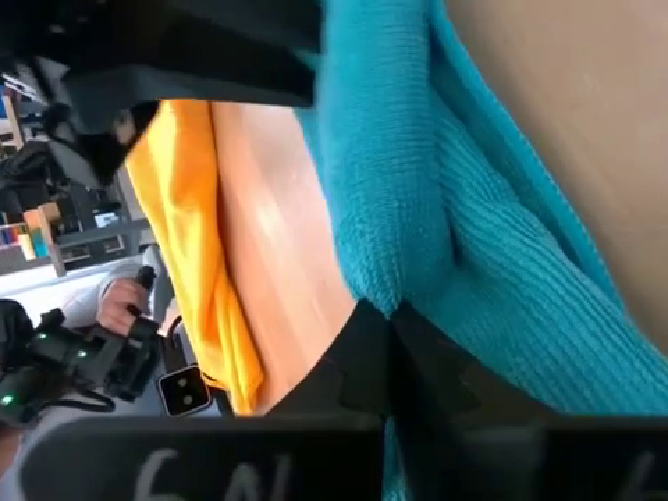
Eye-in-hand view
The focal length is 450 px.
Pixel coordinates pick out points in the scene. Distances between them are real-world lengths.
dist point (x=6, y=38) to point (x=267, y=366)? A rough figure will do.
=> 24 centimeters.
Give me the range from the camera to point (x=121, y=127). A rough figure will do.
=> 19 centimeters.
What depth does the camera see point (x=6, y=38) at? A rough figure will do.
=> 13 centimeters.
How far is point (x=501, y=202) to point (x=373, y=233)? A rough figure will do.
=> 3 centimeters.
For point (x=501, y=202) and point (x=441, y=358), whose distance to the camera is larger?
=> Point (x=501, y=202).
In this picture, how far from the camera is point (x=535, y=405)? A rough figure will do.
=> 6 centimeters.
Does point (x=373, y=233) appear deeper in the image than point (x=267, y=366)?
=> Nope.
